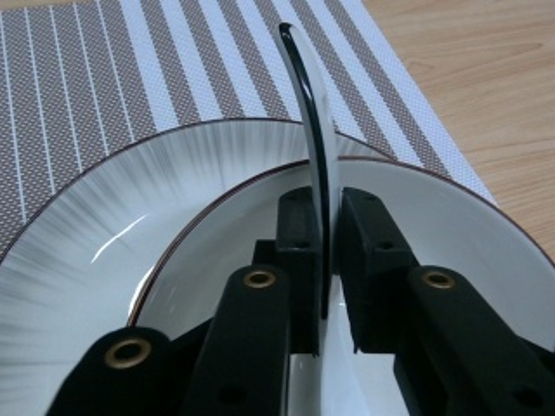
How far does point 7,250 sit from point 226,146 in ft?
0.279

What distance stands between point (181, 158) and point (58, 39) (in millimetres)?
121

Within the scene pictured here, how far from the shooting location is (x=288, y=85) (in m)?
0.211

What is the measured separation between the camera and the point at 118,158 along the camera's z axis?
145mm

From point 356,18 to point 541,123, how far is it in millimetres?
132

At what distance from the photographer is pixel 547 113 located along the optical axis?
22.2cm

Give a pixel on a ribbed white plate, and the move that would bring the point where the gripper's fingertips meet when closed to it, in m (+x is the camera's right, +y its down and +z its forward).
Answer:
[80, 252], offset (-0.088, 0.009, 0.030)

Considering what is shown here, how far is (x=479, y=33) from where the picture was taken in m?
0.248

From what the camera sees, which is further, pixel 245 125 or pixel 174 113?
pixel 174 113

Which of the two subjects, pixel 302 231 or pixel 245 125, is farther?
pixel 245 125

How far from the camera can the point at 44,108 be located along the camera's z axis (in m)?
0.189

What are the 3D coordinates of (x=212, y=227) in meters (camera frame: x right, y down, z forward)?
(-0.014, 0.004, 0.080)

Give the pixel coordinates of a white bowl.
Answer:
(318, 156)

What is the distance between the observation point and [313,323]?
0.257 ft

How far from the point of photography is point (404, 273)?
75 mm

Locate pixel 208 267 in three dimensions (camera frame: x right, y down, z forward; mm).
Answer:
(-16, 14, 86)

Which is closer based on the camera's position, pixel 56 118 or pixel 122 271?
pixel 122 271

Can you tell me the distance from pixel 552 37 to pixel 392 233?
27.3 centimetres

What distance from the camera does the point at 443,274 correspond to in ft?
0.234
